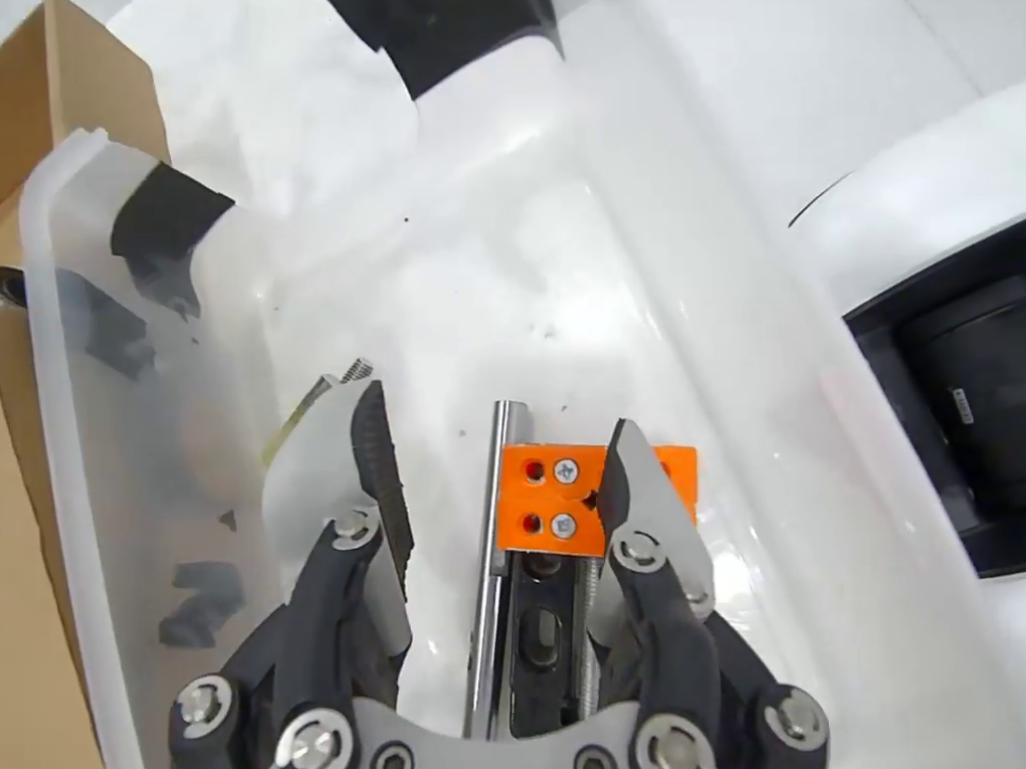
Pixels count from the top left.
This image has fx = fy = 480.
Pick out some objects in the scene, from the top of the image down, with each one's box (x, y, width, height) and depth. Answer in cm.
- orange metal block: [496, 444, 201, 113], 13.6 cm
- metal screw: [550, 513, 27, 27], 13.3 cm
- metal screw: [179, 685, 40, 40], 7.2 cm
- metal screw: [765, 688, 63, 64], 6.9 cm

